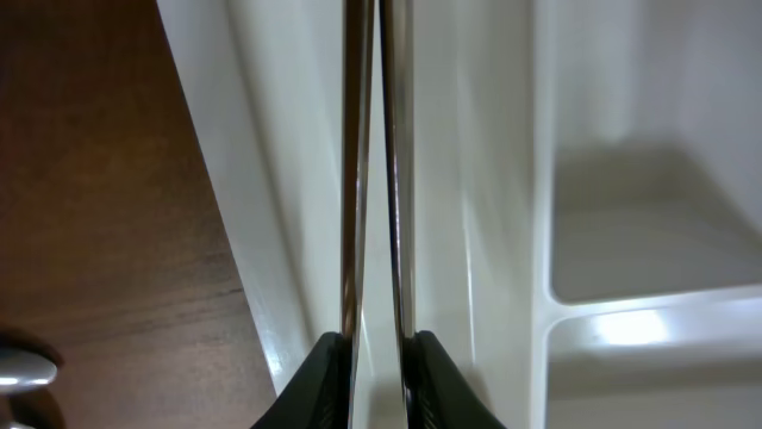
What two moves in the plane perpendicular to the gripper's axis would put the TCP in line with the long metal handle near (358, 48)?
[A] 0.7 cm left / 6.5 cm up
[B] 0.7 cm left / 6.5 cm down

A

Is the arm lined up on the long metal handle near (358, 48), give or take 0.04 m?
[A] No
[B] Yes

A

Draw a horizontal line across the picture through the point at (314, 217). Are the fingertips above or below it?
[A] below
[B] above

A

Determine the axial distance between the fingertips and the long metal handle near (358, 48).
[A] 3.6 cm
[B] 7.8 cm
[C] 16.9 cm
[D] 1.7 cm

B

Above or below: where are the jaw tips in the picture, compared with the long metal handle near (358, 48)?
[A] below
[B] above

A

